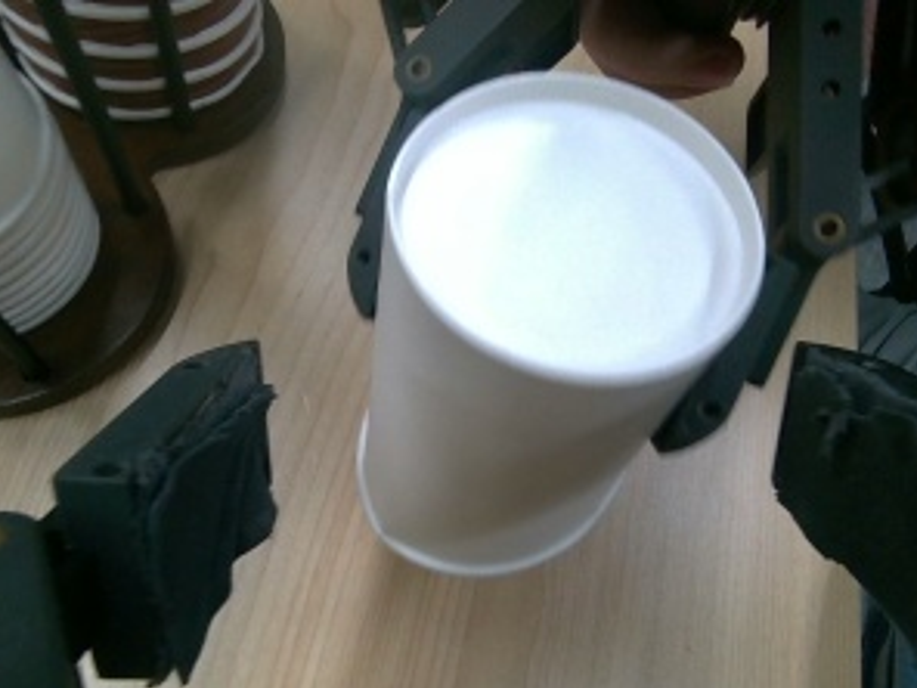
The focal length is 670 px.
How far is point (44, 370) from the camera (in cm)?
19.9
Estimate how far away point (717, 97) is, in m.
0.32
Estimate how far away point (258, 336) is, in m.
0.23
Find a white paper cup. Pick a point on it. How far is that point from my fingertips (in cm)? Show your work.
Where the fingertips would meet: at (516, 410), depth ≈ 11.2 cm
White paper cup: at (577, 246), depth ≈ 9.5 cm
Forward = object depth − fingertip depth = 9.5 − 11.2 = -1.7 cm
Right of the fingertips ≈ 0.7 cm
Down from the fingertips ≈ -2.4 cm
Total distance = √(forward² + right² + down²) = √((-1.7)² + 0.7² + (-2.4)²) = 3.0 cm
